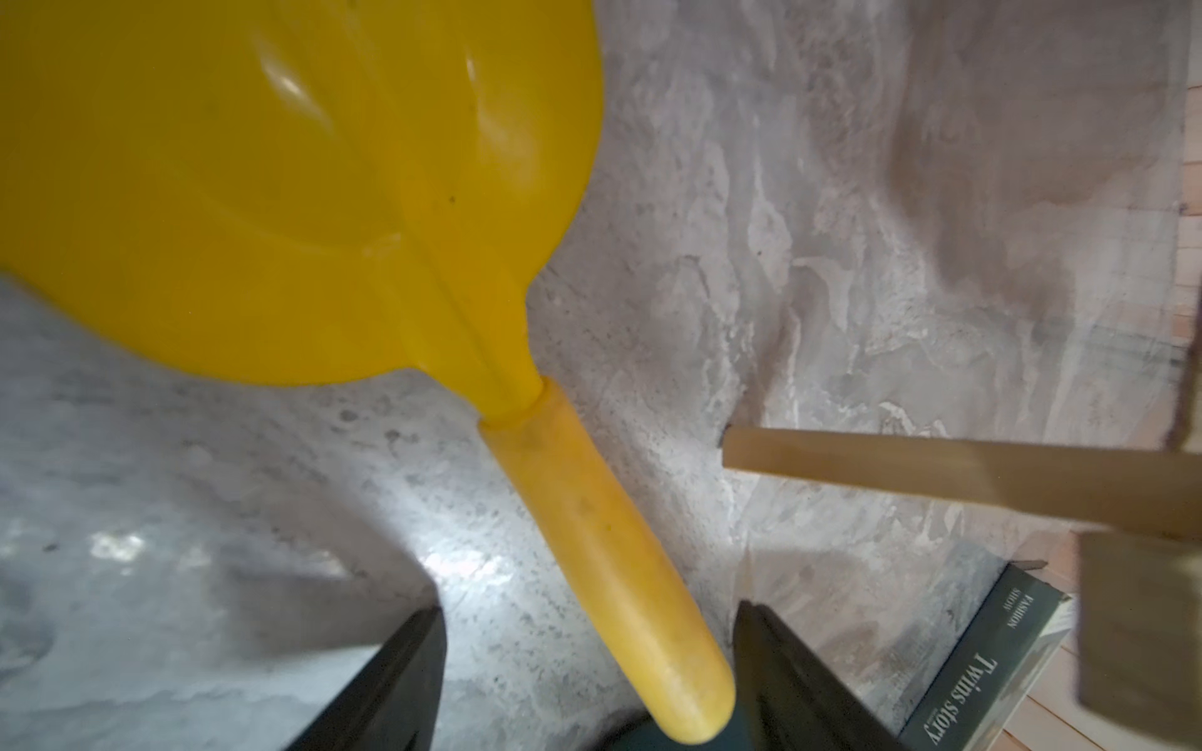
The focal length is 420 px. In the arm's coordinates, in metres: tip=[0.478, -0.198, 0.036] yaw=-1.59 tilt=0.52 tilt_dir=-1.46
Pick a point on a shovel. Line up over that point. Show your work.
Shovel: at (586, 521)
Going straight down, the gripper lands at: (590, 622)
Gap right in the image ≈ -0.002 m
Gap up in the image ≈ 0.028 m
Image right, in the arm's axes = (cos(yaw), sin(yaw)) = (cos(-1.59), sin(-1.59)) = (-0.019, -1.000)
Image up, in the arm's axes = (-sin(yaw), cos(yaw)) = (1.000, -0.019)
Move = gap right × image right + gap up × image up = -0.002 × (-0.019, -1.000) + 0.028 × (1.000, -0.019) = (0.028, 0.001) m
New position = tip + move = (0.478, -0.198) + (0.028, 0.001) = (0.506, -0.197) m
Distance to move = √(0.028² + 0.001²) = 0.028 m
Lined up before the move (within 0.02 m)? 0.028 ≥ 0.02, so no
